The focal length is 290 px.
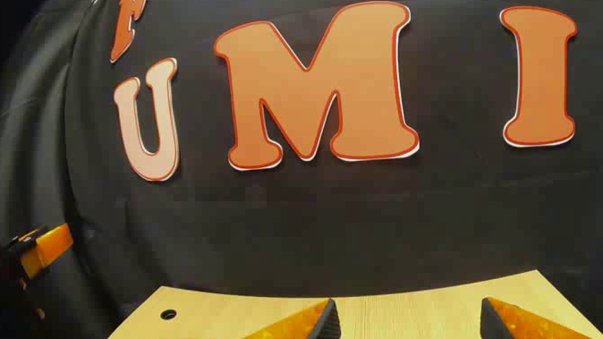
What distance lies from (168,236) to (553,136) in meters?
0.906

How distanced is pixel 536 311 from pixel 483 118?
447 millimetres

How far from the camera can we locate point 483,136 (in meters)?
0.416

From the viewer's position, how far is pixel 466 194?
453mm

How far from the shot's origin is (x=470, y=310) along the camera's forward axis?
16.94 inches

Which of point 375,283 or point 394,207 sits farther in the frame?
point 375,283

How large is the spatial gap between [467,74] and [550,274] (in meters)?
0.566

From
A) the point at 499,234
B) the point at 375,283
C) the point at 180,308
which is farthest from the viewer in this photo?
the point at 180,308

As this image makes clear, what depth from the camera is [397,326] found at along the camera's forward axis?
1.501ft

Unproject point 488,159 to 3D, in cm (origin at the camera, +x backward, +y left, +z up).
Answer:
(-42.3, -32.6, 2.3)

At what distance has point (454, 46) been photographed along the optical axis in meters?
0.390

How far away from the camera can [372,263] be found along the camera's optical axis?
1.803 ft

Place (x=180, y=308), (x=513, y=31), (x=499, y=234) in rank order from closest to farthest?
(x=513, y=31), (x=499, y=234), (x=180, y=308)

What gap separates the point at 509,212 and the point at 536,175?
0.101 metres

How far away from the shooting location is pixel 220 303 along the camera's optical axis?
66.6cm

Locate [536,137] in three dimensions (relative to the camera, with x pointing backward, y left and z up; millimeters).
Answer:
(-381, -412, 74)

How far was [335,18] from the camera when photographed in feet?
1.422

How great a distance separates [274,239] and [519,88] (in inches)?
22.95

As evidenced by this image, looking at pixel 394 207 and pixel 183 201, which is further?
pixel 183 201

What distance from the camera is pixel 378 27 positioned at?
417mm

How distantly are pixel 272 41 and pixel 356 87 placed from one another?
0.187 metres

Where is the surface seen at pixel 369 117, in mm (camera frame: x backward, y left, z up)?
(-463, -110, 99)

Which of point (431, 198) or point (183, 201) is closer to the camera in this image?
point (431, 198)
